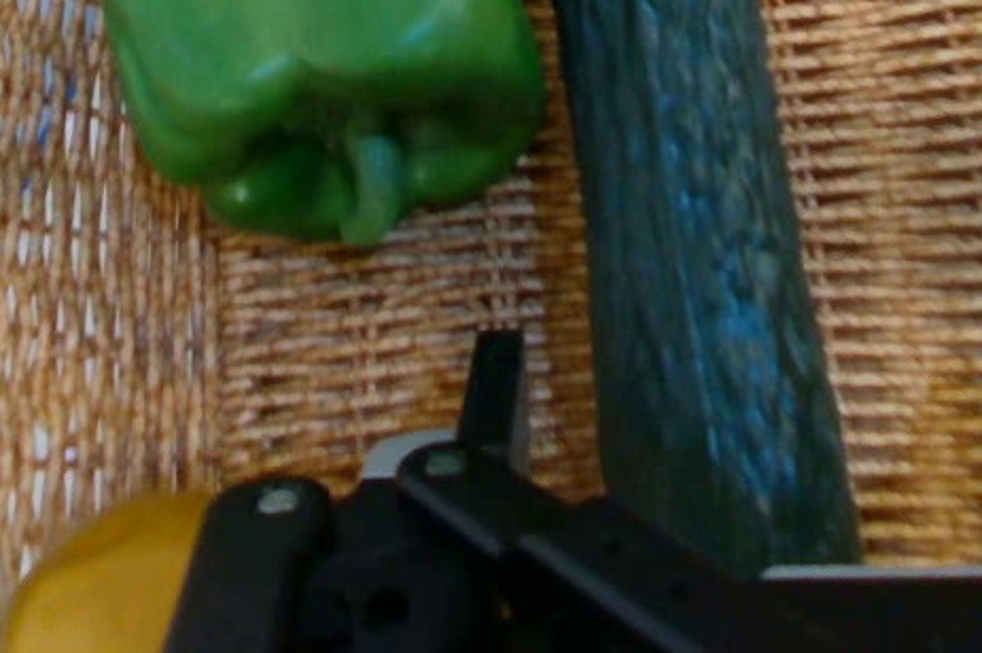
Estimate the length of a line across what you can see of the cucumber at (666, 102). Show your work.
Real size ≈ 3.3 cm
Edges: (574, 119), (770, 84)
Size in pixels = √((770 − 574)² + (119 − 84)²) = 199 px
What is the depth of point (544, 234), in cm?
24.7
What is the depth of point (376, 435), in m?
0.239
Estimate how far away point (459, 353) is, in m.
0.242
